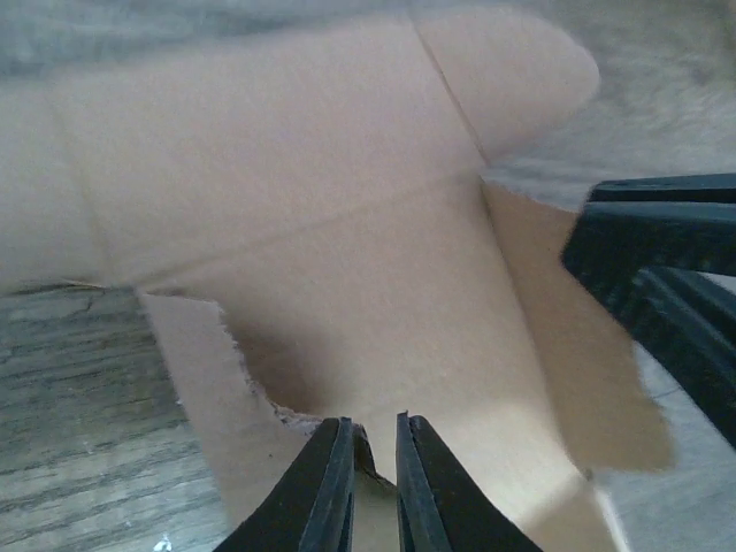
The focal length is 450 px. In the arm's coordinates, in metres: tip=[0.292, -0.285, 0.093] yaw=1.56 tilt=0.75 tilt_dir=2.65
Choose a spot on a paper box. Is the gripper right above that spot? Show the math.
Paper box: at (282, 177)
Where the gripper would land: (289, 416)
Offset right in the image ≈ -0.006 m
Offset up in the image ≈ 0.096 m
Image right, in the arm's axes = (cos(yaw), sin(yaw)) = (cos(1.56), sin(1.56)) = (0.011, 1.000)
Image up, in the arm's axes = (-sin(yaw), cos(yaw)) = (-1.000, 0.011)
Move = offset right × image right + offset up × image up = -0.006 × (0.011, 1.000) + 0.096 × (-1.000, 0.011) = (-0.096, -0.005) m
New position = tip + move = (0.292, -0.285) + (-0.096, -0.005) = (0.196, -0.290) m
Distance to move = √((-0.096)² + (-0.005)²) = 0.096 m
Lined up (within 0.02 m)? 0.096 ≥ 0.02, so no
